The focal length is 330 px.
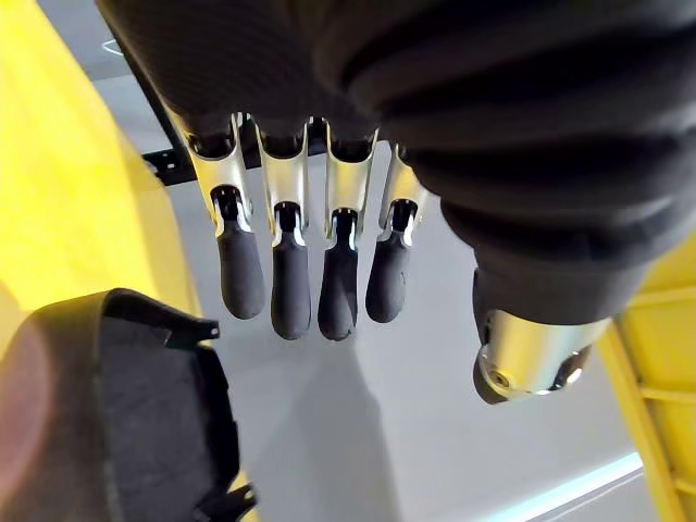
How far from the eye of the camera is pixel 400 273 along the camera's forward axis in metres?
0.152

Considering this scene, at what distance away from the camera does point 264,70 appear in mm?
66

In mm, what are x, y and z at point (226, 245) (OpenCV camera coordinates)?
(-51, -10, 133)

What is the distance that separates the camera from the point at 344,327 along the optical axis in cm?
14.8

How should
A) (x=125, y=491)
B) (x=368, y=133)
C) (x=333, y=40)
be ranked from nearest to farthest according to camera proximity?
(x=333, y=40), (x=368, y=133), (x=125, y=491)

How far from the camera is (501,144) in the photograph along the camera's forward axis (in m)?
0.054

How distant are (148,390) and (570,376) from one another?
6.41 inches

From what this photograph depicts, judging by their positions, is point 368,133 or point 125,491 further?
point 125,491

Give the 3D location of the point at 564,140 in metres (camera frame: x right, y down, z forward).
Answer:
(0.032, -0.020, 0.049)

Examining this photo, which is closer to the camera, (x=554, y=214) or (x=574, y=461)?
(x=554, y=214)

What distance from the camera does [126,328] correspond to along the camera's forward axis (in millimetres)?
138

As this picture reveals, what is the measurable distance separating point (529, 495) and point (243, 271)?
40.16 inches

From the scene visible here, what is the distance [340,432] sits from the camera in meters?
0.750

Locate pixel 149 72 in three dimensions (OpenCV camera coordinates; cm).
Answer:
(-4.3, -4.2, 7.0)

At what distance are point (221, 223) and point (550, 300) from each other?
115mm

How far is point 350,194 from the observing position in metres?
0.131

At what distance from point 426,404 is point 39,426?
82.3 centimetres

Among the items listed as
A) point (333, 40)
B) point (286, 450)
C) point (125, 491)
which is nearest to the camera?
point (333, 40)

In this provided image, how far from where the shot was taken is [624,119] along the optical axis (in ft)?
0.150

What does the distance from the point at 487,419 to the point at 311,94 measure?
953mm

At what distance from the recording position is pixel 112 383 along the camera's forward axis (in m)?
0.124

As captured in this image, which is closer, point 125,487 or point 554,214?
point 554,214

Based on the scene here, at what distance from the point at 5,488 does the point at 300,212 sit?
0.127m
